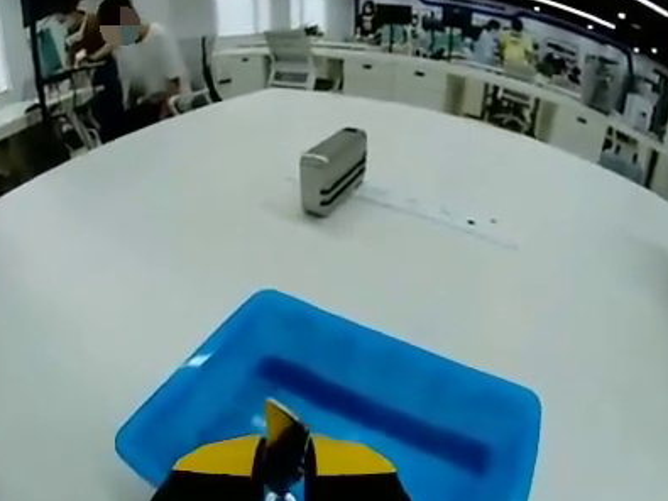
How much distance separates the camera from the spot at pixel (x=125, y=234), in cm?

33.0 centimetres

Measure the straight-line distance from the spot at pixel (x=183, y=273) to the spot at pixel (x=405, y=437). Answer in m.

0.219 metres

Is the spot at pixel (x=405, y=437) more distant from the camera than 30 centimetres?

no

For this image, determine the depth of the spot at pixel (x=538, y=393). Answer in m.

0.207 metres

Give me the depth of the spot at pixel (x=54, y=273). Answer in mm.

270 millimetres

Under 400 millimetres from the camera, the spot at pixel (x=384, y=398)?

yes

